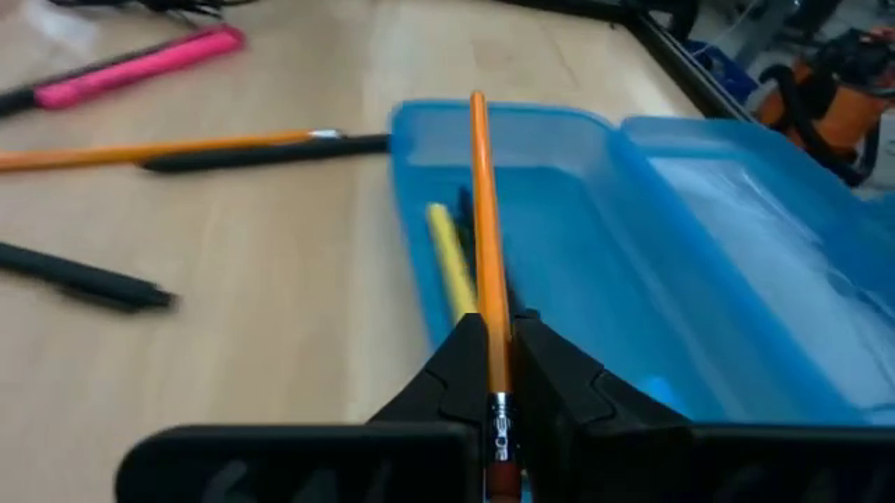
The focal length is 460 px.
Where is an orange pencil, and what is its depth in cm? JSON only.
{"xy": [53, 159], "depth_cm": 21.6}
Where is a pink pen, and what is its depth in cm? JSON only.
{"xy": [216, 41], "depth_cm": 30.9}
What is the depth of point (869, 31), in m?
1.831
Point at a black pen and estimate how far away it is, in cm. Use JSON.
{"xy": [109, 288], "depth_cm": 17.2}
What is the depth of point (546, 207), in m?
0.270
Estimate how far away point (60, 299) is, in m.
0.172
